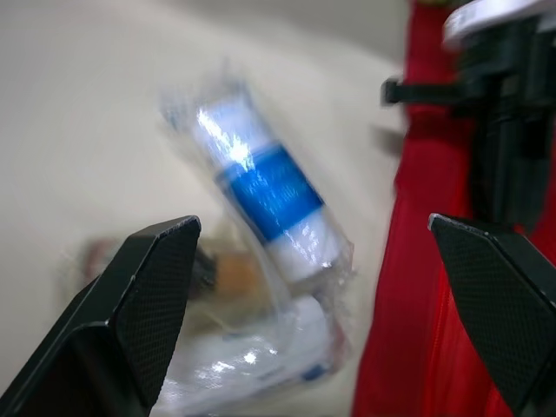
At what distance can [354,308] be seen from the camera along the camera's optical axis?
0.15m

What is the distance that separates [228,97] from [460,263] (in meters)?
0.12

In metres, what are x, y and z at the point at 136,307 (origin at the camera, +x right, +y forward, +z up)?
(-0.027, 0.063, -0.019)

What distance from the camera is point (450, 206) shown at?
0.598 ft

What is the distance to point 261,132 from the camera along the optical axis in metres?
0.16

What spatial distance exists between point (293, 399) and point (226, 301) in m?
0.05

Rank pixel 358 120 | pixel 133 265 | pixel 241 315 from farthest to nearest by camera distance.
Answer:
pixel 358 120 > pixel 241 315 > pixel 133 265

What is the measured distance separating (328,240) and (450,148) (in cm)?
9.8

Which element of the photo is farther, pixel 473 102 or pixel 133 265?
pixel 473 102

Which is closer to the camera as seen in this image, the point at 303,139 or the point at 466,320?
the point at 466,320

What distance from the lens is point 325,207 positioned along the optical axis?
159mm

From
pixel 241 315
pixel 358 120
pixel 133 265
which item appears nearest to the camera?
pixel 133 265

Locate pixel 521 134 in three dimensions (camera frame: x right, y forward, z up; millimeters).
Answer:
(113, 158, 35)

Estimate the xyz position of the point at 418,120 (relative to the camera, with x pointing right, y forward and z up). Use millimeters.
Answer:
(79, 195, 51)

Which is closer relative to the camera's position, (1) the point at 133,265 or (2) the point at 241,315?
(1) the point at 133,265

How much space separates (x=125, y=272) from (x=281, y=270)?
0.08m

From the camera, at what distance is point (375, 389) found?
0.14 metres

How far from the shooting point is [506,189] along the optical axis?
162 millimetres

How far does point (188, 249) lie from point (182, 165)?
64mm

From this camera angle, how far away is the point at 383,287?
0.521 feet

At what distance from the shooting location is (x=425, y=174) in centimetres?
18.4

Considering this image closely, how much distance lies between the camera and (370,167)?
0.18 metres

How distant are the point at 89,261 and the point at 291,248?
0.08 metres
